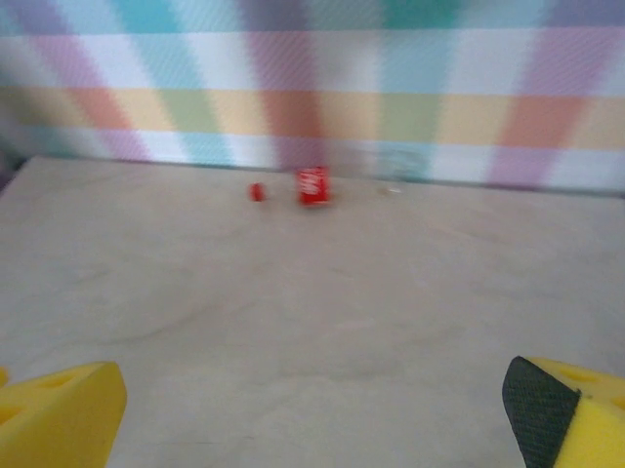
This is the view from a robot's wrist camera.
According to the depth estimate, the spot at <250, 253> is 0.606 m from the camera.
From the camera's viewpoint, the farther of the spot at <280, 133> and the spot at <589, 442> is the spot at <280, 133>.
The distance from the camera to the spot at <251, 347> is 0.519 m.
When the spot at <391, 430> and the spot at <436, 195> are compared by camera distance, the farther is the spot at <436, 195>.
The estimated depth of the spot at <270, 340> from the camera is 0.522 m.
